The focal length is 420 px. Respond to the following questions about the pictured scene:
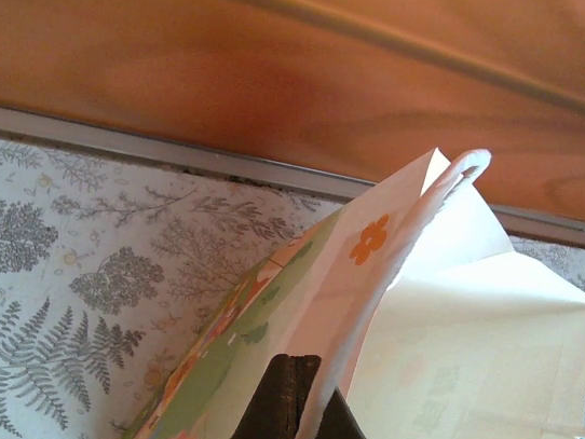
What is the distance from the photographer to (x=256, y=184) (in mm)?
446

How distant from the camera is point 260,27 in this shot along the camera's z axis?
309 mm

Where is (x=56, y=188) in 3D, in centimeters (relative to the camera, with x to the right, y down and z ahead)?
(-20.6, -2.7, 36.4)

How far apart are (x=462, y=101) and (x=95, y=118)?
13.63 inches

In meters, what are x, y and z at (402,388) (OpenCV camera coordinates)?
(0.054, 0.083, 0.204)

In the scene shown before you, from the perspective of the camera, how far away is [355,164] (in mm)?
488

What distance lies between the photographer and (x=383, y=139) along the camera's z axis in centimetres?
44.4

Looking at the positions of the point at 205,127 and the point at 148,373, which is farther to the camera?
the point at 205,127

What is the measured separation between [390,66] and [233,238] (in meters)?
0.210

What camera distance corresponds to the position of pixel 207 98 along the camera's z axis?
38.0 centimetres

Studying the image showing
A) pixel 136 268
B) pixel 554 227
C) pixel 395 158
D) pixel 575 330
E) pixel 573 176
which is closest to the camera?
pixel 575 330

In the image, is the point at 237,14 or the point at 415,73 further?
the point at 415,73

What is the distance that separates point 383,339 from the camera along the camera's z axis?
0.214 meters

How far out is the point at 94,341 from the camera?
338mm

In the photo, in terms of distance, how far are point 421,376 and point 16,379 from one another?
0.294m

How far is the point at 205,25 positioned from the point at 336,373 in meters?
0.294

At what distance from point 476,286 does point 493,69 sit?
0.763 feet

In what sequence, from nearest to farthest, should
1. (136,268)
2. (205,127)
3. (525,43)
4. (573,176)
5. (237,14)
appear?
(237,14)
(525,43)
(136,268)
(205,127)
(573,176)

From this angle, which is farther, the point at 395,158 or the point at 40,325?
the point at 395,158

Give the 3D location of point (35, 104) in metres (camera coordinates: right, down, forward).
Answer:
(-0.235, -0.105, 0.380)

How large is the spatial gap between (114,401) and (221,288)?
12.8cm

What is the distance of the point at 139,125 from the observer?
414 millimetres

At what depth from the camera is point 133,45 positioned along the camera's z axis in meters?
0.323
